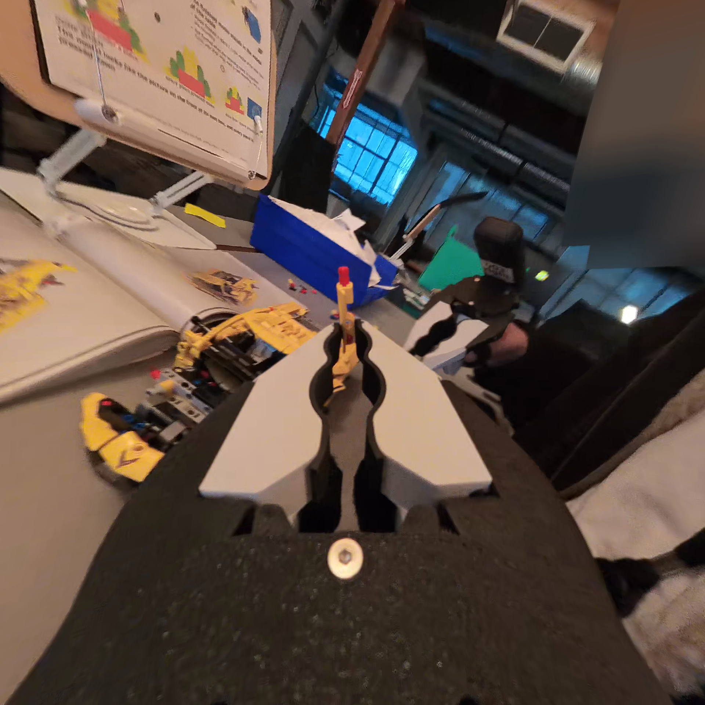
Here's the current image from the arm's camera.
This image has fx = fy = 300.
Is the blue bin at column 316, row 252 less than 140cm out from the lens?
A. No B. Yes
B
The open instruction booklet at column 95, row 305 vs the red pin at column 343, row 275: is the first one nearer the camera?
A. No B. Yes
A
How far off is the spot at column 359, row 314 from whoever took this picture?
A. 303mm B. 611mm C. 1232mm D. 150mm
B
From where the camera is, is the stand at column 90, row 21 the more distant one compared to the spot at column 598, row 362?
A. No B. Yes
A
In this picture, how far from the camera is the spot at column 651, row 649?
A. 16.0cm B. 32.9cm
A
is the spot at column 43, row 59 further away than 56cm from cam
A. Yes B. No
B
